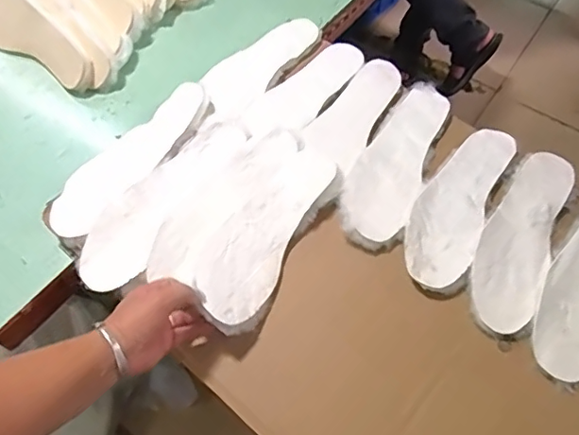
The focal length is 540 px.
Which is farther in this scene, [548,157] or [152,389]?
[152,389]

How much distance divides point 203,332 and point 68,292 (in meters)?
0.197

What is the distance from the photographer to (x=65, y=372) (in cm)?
44.0

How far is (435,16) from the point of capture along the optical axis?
63.40 inches

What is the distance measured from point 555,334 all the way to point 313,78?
47.2cm

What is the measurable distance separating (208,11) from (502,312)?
664 mm

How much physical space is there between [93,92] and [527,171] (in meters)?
0.626

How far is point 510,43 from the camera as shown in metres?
1.920

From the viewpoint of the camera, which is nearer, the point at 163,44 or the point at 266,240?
the point at 266,240

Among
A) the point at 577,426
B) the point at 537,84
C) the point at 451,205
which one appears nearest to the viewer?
the point at 577,426

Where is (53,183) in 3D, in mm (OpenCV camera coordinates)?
(-314, -45, 712)

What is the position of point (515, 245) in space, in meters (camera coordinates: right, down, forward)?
(0.274, 0.034, 0.650)

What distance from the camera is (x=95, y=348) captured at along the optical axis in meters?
0.472

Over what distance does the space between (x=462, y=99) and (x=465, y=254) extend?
1.300 meters

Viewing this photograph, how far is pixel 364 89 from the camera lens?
786 mm

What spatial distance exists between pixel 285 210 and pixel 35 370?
0.337 meters

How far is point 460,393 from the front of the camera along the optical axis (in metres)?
0.582

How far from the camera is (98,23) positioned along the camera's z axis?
2.746 ft

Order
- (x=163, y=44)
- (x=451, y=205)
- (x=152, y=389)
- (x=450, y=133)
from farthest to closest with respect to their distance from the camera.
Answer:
(x=152, y=389)
(x=163, y=44)
(x=450, y=133)
(x=451, y=205)

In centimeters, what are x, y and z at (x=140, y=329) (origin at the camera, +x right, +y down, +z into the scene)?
(-14.1, 10.6, 50.5)

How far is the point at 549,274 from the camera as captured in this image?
2.041 ft

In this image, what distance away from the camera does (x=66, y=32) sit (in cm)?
83.6

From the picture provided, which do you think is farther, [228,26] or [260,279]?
[228,26]
